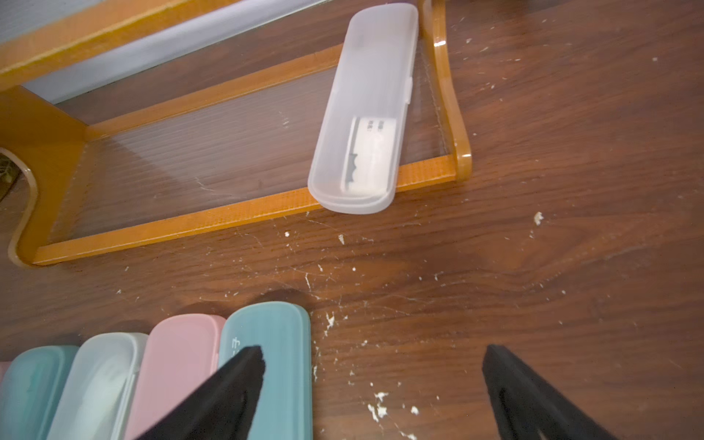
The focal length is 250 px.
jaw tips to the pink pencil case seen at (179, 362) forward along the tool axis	7.2 cm.
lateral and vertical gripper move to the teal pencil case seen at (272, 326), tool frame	7.3 cm to the left and 7.3 cm down.
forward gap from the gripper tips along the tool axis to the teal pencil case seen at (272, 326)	8.0 cm.
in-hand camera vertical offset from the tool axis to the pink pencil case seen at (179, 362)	10.6 cm down.
